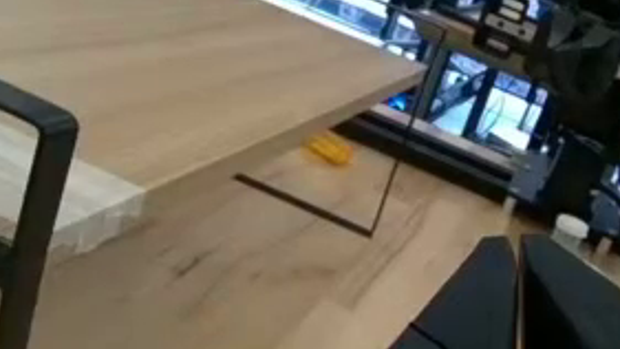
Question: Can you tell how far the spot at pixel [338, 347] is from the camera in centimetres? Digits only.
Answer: 44.1

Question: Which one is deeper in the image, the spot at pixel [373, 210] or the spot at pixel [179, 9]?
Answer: spot at pixel [373, 210]

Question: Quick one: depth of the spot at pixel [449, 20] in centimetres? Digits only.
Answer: 201.0

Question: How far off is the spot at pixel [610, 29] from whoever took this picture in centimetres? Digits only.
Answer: 54.8

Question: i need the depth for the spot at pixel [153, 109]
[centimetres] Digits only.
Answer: 28.8

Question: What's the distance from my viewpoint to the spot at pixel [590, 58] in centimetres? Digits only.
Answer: 53.9

